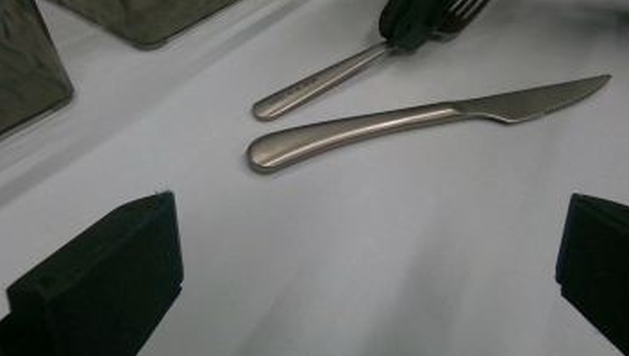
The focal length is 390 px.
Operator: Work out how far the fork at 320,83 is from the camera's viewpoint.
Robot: 20.9 cm
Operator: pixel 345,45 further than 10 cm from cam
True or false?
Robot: true
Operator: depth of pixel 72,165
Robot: 16.5 cm
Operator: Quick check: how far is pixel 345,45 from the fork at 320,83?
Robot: 4.4 cm
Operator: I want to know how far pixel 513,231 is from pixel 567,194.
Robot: 4.2 cm
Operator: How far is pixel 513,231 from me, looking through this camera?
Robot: 16.5 cm
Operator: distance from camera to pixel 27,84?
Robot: 16.6 cm
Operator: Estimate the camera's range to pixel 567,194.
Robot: 18.1 cm
